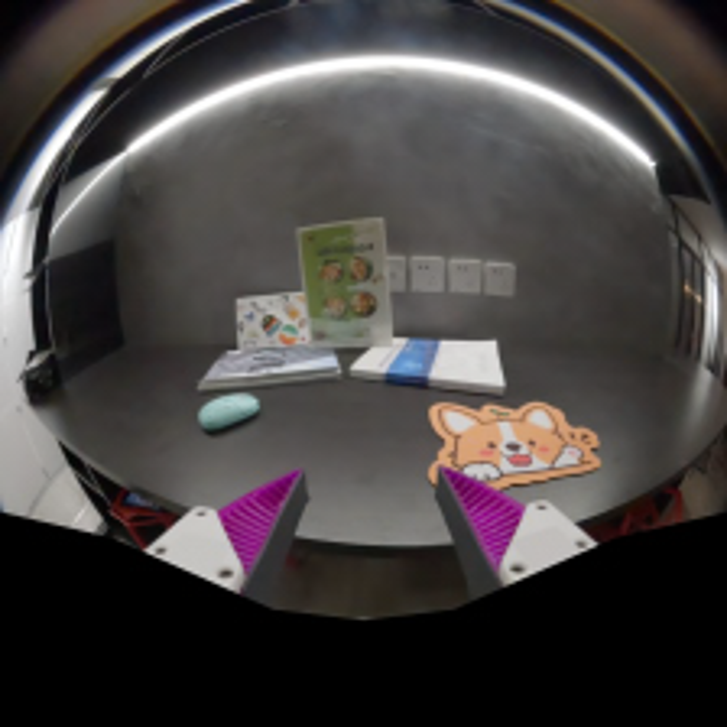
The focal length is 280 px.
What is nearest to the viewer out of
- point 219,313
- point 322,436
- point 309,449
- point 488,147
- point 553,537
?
point 553,537

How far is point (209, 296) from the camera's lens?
30.99 inches

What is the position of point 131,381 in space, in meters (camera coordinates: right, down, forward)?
(-0.622, 0.050, 0.562)

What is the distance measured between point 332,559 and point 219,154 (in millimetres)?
1689

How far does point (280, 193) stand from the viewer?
0.67 metres

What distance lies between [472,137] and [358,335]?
664mm

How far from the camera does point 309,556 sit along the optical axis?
3.596ft

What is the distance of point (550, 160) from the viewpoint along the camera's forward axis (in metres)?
0.54

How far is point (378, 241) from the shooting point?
24.37 inches

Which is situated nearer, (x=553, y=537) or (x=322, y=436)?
(x=553, y=537)

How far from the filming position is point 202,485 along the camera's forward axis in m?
0.28

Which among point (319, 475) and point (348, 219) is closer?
point (319, 475)

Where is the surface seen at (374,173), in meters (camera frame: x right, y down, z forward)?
(0.028, -0.500, 0.631)

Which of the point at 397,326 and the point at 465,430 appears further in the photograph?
the point at 397,326

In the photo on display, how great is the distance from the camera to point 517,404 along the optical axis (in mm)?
442

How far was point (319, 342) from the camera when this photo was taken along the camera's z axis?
28.49 inches

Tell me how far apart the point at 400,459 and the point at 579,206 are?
0.90 meters

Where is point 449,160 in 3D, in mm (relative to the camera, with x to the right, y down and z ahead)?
(230, -545, 595)

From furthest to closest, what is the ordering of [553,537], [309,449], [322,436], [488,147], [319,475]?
[488,147]
[322,436]
[309,449]
[319,475]
[553,537]

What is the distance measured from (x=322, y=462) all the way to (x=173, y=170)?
3.542 ft

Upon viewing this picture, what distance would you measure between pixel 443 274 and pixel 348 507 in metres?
0.62

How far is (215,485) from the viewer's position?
27.9cm

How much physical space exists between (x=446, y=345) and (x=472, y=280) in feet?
0.66
